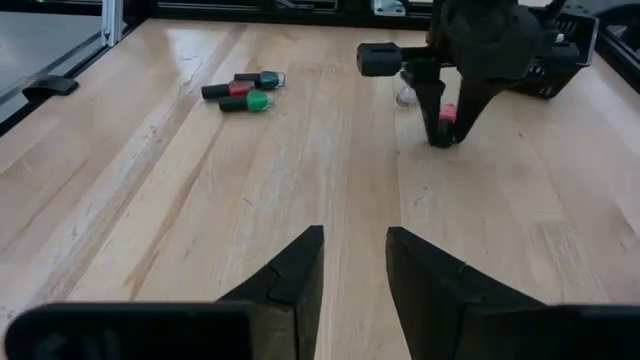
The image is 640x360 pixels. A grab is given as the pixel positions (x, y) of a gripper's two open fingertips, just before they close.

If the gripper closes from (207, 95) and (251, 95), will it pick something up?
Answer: No

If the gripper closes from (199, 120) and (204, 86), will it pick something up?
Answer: No

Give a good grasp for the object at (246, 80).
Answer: [[198, 98], [273, 100]]

